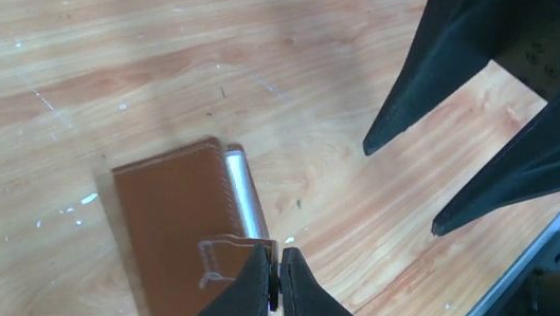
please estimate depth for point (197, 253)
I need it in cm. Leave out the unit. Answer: 21.7
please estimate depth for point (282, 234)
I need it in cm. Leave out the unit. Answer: 29.3
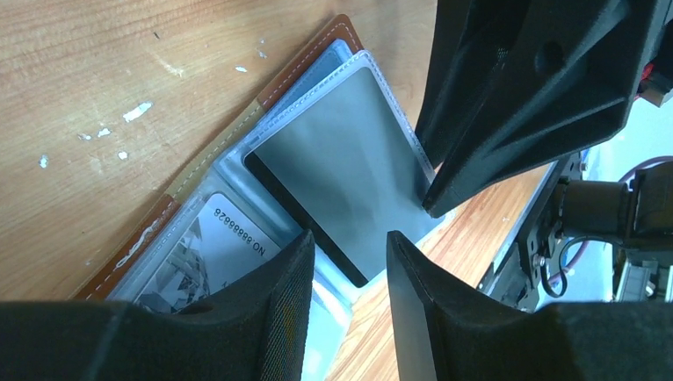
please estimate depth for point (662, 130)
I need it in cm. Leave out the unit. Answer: 57.0
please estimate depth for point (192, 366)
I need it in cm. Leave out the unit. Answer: 4.7
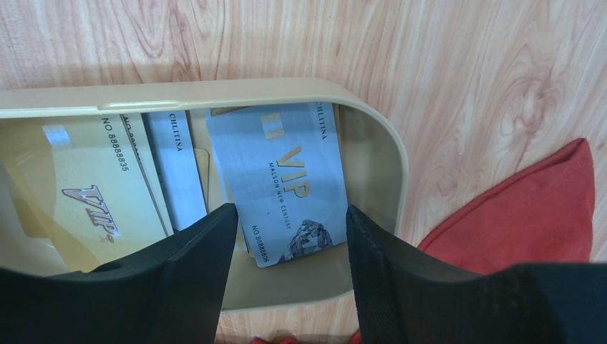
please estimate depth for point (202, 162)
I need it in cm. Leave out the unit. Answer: 14.4
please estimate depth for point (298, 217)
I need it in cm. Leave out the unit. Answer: 15.1
